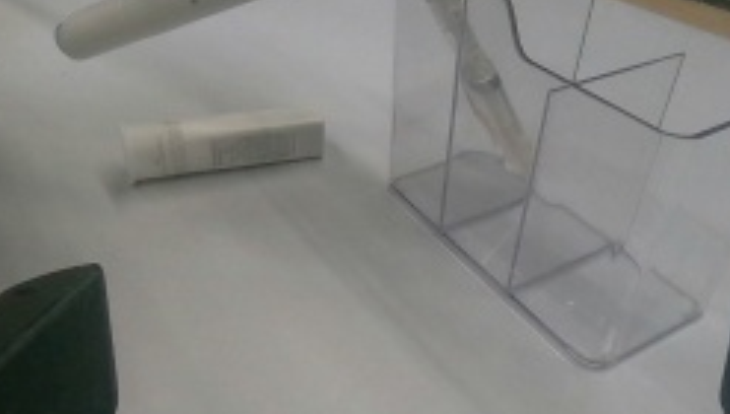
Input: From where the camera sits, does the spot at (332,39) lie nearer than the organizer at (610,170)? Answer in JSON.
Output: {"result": false}
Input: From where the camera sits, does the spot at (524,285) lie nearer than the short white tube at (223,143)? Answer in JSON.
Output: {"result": true}
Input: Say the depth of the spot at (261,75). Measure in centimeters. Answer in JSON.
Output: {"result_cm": 38}
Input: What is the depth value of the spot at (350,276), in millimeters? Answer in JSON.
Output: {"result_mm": 238}
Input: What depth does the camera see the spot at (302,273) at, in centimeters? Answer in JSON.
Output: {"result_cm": 24}
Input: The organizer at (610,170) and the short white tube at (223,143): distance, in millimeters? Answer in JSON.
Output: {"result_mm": 170}
